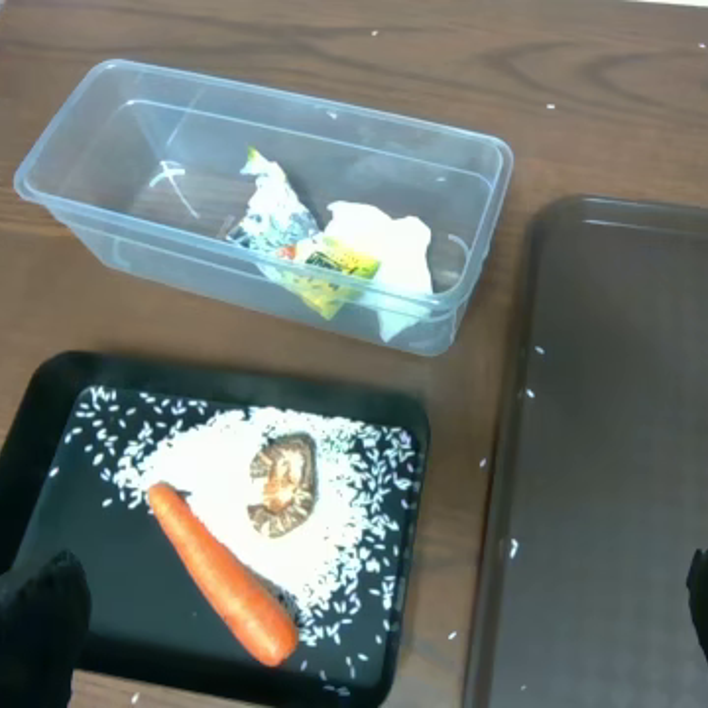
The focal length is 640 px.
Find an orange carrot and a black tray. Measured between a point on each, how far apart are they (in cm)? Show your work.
Orange carrot: pixel (256, 618), depth ≈ 36.3 cm
Black tray: pixel (160, 640), depth ≈ 38.4 cm
Gap in the image plane ≈ 6.7 cm
Depth gap = 38.4 − 36.3 = 2.1 cm
Distance = √(gap in the image plane² + depth gap²) = √(6.7² + 2.1²) = 7.0 cm
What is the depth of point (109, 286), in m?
0.50
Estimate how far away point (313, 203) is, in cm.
50.3
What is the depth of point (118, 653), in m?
0.38
